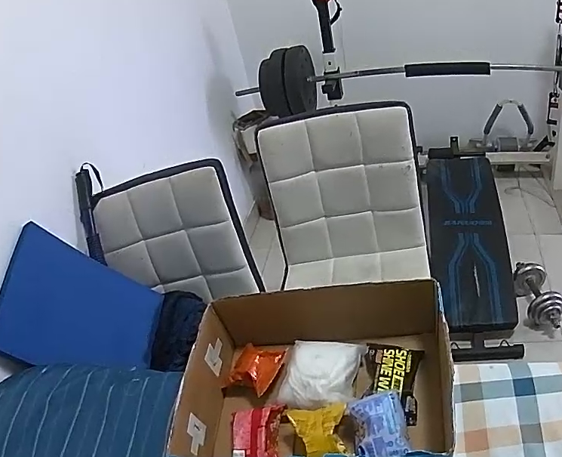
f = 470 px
Q: Report the depth value at pixel (541, 152). Use centimetres. Round it. Write numbers in words.
A: two hundred four centimetres
Q: Next, the distance between pixel (515, 59) and pixel (333, 310). Use centimetres. Round it. Write numbers in words.
A: one hundred seventy-seven centimetres
Q: From where this photo was taken, how far away is pixel (515, 59)? Use centimetres. Round it. Write numbers in words.
A: one hundred eighty-seven centimetres
Q: Please identify which of pixel (211, 221) and pixel (333, 310) is nearest the camera.
A: pixel (333, 310)
